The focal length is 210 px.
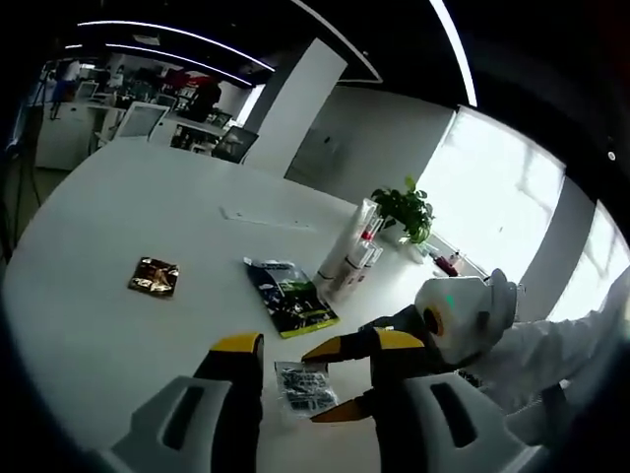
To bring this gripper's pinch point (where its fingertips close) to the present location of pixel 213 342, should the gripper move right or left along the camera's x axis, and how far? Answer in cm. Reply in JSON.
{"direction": "left", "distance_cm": 11.4}

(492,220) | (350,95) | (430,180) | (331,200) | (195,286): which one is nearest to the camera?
(195,286)

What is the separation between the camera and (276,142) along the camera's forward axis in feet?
8.869

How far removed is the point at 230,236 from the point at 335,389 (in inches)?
12.85

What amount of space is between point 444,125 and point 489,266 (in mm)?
1892

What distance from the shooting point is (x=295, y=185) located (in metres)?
1.172

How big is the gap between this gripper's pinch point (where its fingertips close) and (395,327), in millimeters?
111

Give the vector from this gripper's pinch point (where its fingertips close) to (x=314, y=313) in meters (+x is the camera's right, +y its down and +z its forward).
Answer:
(-0.004, 0.071, 0.188)

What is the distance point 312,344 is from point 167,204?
15.49 inches

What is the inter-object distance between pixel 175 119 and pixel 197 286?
236.1cm

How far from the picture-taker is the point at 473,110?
1.796m

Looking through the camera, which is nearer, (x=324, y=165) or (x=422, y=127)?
(x=422, y=127)

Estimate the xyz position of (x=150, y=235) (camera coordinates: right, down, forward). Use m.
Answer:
(-0.277, -0.003, 0.258)

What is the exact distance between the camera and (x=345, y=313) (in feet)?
1.170

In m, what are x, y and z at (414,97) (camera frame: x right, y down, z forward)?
(1.458, -2.119, 2.379)

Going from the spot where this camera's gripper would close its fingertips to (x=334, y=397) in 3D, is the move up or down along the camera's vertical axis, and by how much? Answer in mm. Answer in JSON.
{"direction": "down", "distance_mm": 116}

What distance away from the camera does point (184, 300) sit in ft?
0.690

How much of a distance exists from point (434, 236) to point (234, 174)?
7.498ft

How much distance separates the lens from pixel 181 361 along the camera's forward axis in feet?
0.475

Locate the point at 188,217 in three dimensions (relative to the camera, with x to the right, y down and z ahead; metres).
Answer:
(-0.265, -0.040, 0.362)

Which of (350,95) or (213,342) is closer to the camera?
(213,342)

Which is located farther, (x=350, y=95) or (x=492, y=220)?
(x=350, y=95)

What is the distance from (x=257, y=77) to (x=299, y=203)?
5973mm

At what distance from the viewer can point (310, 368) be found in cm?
19.1

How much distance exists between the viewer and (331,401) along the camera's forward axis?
0.531ft

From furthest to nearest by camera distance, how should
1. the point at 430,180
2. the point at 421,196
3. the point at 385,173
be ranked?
the point at 385,173 > the point at 430,180 > the point at 421,196

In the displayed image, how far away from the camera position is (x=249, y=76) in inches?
177.74
